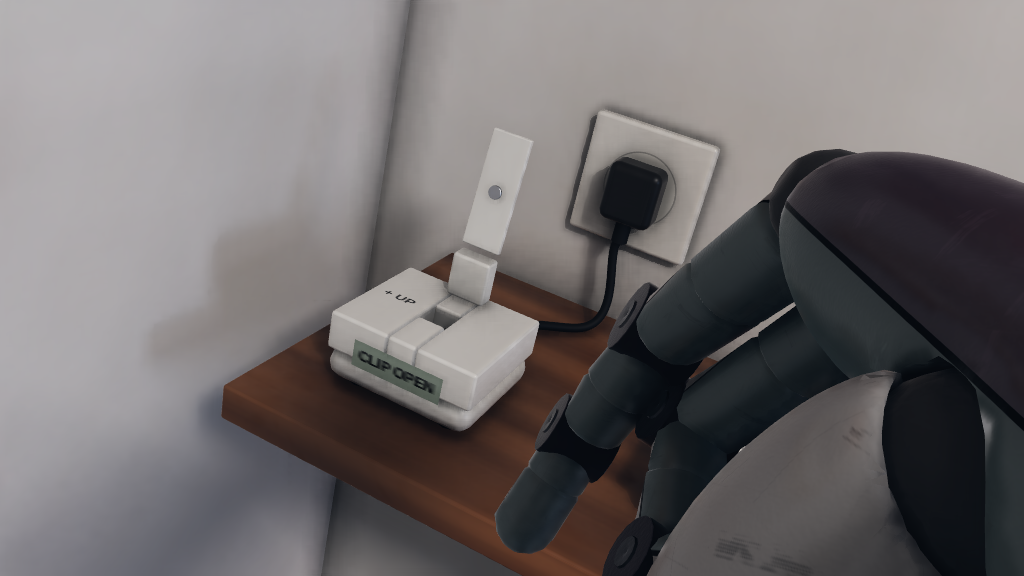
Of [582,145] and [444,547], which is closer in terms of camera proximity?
[582,145]

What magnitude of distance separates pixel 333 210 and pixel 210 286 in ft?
0.406

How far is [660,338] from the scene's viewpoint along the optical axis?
0.543 ft

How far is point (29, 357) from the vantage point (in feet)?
1.438

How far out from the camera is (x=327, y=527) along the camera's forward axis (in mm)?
842

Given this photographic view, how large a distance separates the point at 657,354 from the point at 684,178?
0.422 metres

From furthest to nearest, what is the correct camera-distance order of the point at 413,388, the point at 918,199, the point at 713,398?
1. the point at 413,388
2. the point at 713,398
3. the point at 918,199

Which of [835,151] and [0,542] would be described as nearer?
[835,151]

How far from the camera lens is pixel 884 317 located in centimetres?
9.1

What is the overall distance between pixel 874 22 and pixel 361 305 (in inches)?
13.06

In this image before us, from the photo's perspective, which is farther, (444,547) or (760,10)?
(444,547)

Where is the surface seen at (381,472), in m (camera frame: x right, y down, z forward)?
(-0.065, 0.092, 0.441)

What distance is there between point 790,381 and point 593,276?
48.5 centimetres

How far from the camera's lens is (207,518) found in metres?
0.643

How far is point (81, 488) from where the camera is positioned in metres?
0.509

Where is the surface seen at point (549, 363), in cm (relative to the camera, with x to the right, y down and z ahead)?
(2.4, 4.8, 56.3)

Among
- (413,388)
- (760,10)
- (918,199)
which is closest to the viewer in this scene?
(918,199)

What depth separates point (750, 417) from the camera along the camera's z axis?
0.160 meters

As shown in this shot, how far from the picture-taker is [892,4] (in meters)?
0.500

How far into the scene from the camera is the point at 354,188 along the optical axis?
65.6cm

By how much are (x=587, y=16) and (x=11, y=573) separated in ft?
1.548

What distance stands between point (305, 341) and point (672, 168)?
0.256 m

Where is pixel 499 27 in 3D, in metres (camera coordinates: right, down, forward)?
(-0.009, -0.178, 0.607)
